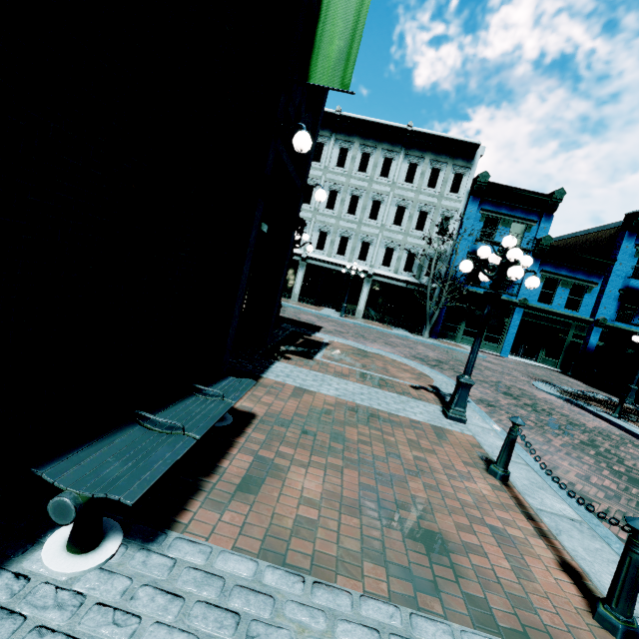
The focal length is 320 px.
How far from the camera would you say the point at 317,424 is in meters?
4.68

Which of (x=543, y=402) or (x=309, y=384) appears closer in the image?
(x=309, y=384)

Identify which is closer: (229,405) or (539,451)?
(229,405)

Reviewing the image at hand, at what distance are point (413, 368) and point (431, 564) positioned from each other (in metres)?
8.58

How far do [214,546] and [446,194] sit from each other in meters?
24.7

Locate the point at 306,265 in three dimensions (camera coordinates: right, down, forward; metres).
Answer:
(-1.00, -4.06, 23.81)

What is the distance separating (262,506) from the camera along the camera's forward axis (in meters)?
2.82

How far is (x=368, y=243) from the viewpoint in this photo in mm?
23328

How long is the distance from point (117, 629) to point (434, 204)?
24652 millimetres

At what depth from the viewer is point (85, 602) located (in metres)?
1.76

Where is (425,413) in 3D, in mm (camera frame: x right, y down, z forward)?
(2093, 1857, 6289)

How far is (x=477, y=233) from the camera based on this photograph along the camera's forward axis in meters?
21.9

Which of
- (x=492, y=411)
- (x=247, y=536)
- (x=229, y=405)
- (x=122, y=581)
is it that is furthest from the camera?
(x=492, y=411)

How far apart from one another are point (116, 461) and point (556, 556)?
4.08 metres

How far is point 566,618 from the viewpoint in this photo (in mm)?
2480

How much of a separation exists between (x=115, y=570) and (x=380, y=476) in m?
2.69

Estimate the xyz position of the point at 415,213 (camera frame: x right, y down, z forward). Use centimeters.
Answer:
(687, -758, 2278)

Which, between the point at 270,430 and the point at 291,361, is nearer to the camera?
the point at 270,430

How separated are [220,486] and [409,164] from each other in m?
24.3

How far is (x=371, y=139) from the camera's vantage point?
22.5 metres

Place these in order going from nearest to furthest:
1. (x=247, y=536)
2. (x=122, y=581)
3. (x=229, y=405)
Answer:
(x=122, y=581) → (x=247, y=536) → (x=229, y=405)

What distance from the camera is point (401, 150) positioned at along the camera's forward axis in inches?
877

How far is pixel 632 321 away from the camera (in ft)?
70.9
